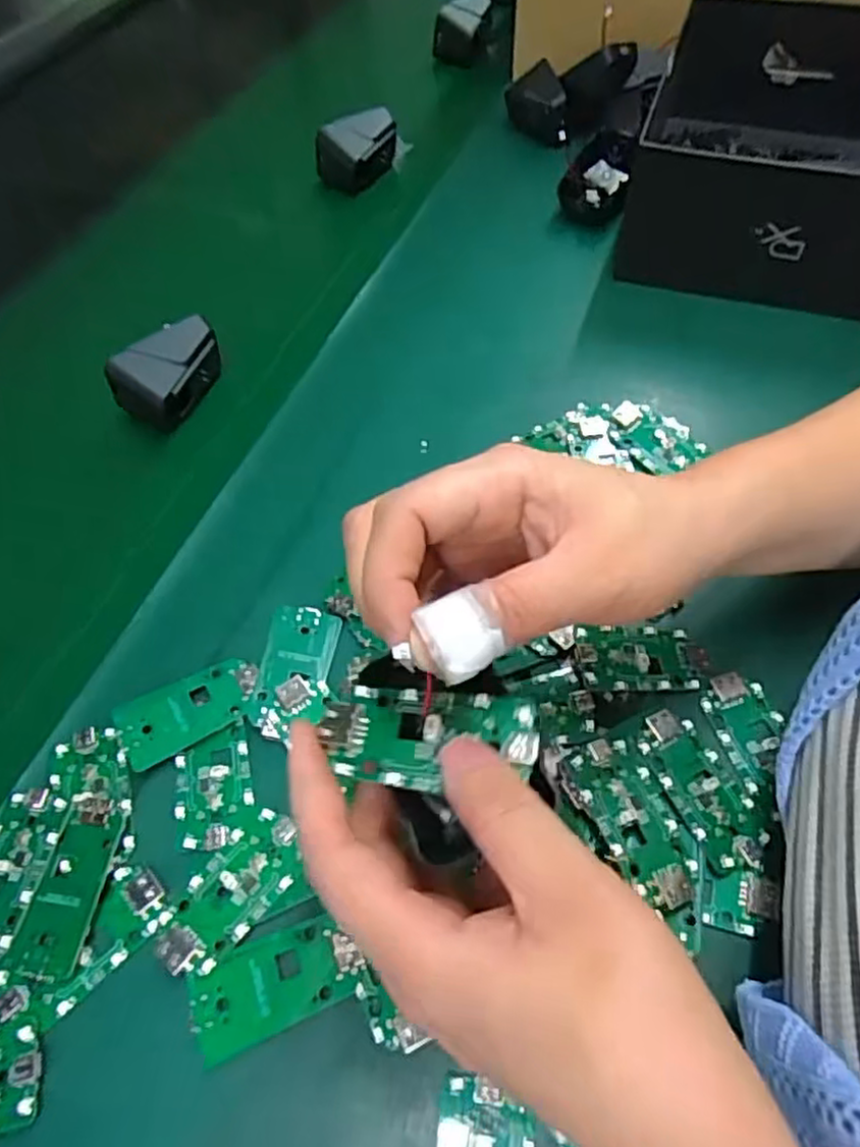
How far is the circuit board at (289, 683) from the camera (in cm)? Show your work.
Edge pixels: (312, 608), (277, 742)
Physical size ≈ 6.3 cm
Size in pixels = sqrt((312 - 277)^2 + (742 - 608)^2) = 138 px
Focal length ≈ 710 px
Depth = focal length * physical size / size in pixels = 710 * 6.3 / 138 = 32.4 cm
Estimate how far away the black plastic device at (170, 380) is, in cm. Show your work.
Edge pixels: (114, 401), (217, 340)
Physical size ≈ 7.2 cm
Size in pixels = sqrt((217 - 114)^2 + (401 - 340)^2) = 120 px
Depth = focal length * physical size / size in pixels = 710 * 7.2 / 120 = 42.6 cm
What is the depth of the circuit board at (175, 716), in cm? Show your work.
Edge pixels: (116, 734), (256, 669)
Physical size ≈ 6.9 cm
Size in pixels = sqrt((256 - 116)^2 + (734 - 669)^2) = 154 px
Depth = focal length * physical size / size in pixels = 710 * 6.9 / 154 = 31.8 cm
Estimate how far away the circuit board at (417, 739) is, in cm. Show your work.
Edge pixels: (318, 736), (539, 749)
Physical size ≈ 6.6 cm
Size in pixels = sqrt((539 - 318)^2 + (749 - 736)^2) = 221 px
Depth = focal length * physical size / size in pixels = 710 * 6.6 / 221 = 21.2 cm
